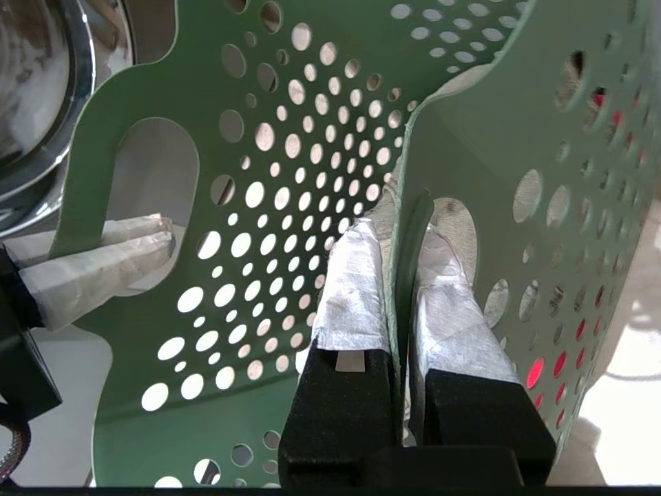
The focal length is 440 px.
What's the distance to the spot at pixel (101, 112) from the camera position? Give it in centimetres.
The spot at pixel (101, 112) sits about 20.5 cm away.
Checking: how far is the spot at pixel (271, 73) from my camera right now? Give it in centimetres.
About 27.4 cm from the camera.
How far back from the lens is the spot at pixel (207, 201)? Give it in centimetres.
Somewhere near 26.5 cm.
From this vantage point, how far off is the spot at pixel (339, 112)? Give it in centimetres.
The spot at pixel (339, 112) sits about 32.7 cm away.
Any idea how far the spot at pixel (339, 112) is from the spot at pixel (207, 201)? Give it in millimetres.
~124 mm
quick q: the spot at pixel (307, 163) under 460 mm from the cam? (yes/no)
Yes
